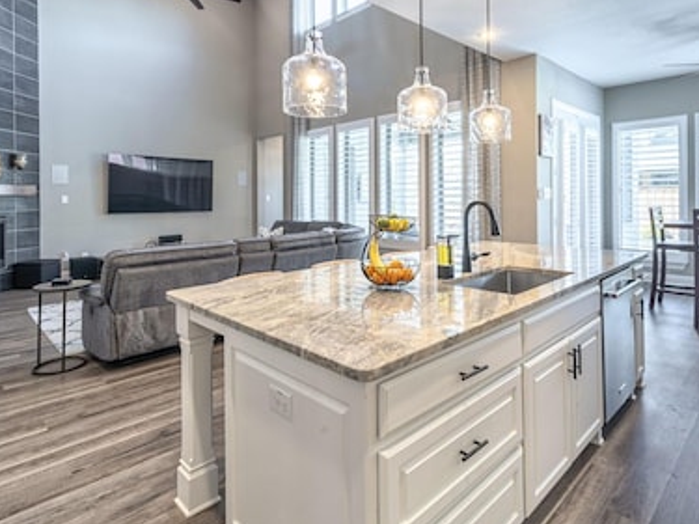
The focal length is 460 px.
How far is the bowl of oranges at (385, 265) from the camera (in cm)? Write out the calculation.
Edge pixels: (365, 245), (412, 283)
True size ≈ 25.8 cm
Size in the image = √((412 − 365)² + (283 − 245)²) = 60 px
Distance = focal length × true size / size in the image = 460 × 25.8 / 60 = 197.8 cm
